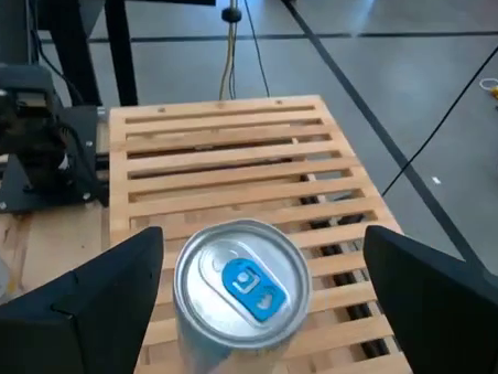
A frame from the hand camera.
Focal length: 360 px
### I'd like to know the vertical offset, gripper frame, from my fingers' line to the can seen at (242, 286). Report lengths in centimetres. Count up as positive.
-2.8

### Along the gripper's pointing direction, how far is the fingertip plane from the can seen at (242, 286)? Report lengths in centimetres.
1.2

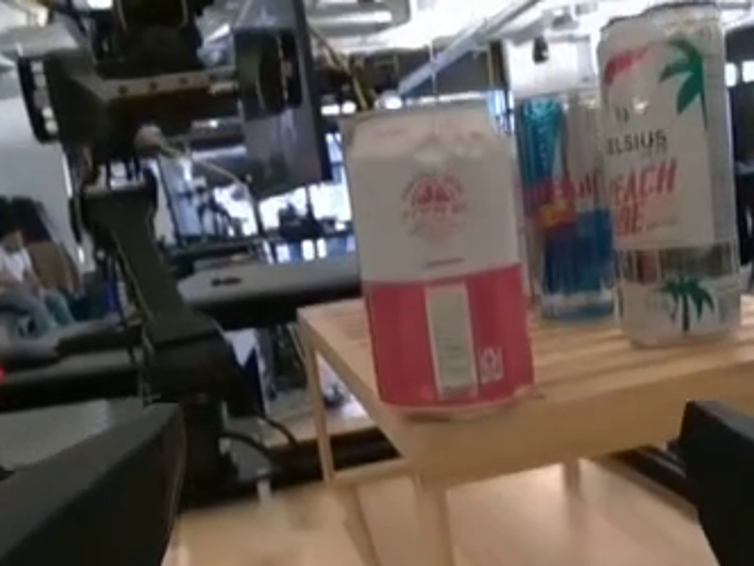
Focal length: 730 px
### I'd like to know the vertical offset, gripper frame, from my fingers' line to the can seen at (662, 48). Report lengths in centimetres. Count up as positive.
4.8

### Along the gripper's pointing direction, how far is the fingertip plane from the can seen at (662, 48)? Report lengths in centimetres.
25.0

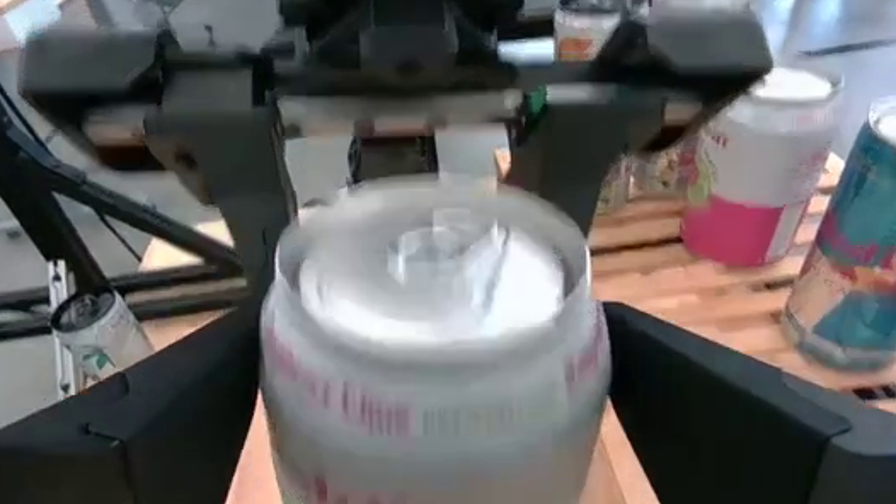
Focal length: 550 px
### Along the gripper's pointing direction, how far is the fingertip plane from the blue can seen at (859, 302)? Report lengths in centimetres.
13.8

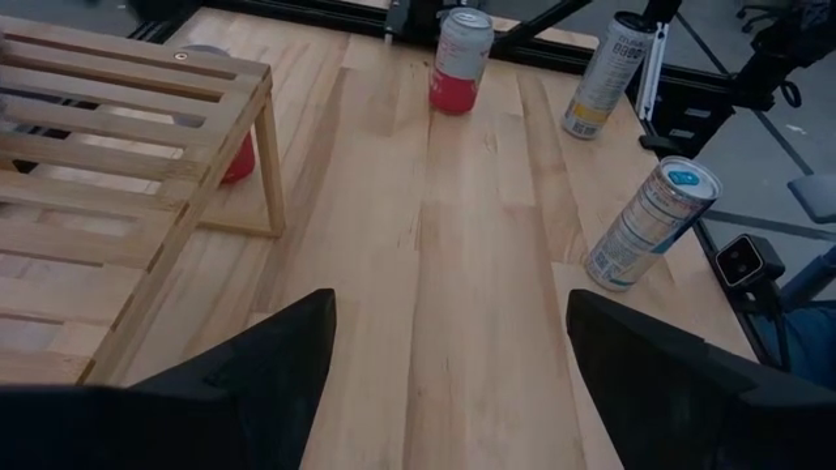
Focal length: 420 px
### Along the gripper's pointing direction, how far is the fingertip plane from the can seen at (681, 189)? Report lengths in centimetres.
23.2

